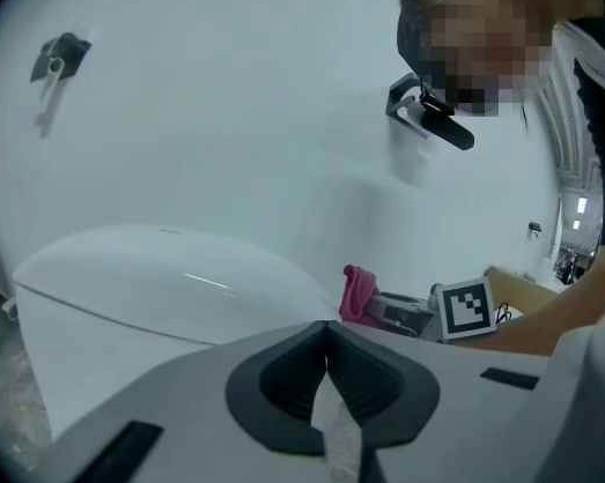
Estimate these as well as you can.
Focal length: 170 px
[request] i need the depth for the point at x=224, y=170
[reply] Roughly 34.7 centimeters.
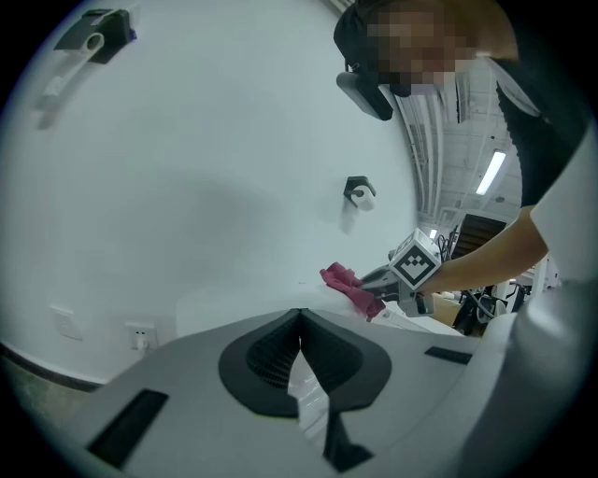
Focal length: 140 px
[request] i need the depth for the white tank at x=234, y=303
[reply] Roughly 38.6 centimeters.
